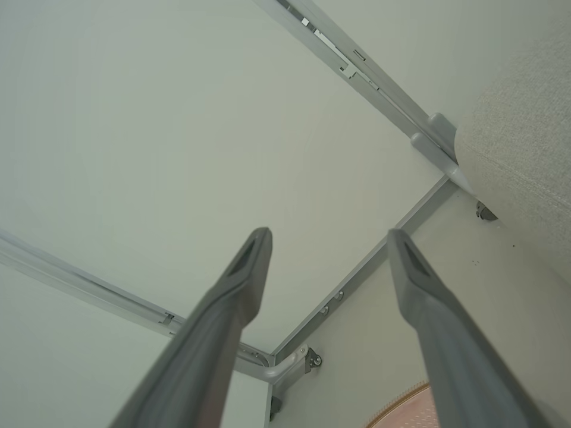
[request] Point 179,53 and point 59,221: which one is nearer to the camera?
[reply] Point 179,53
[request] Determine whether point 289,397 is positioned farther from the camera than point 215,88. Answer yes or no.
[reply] Yes
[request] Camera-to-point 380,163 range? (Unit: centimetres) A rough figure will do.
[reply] Approx. 80 cm
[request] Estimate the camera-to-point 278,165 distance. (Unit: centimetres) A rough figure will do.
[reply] Approx. 82 cm
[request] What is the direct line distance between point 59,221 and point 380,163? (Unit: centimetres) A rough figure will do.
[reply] Approx. 97 cm
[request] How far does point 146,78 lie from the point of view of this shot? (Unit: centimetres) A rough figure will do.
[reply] Approx. 75 cm
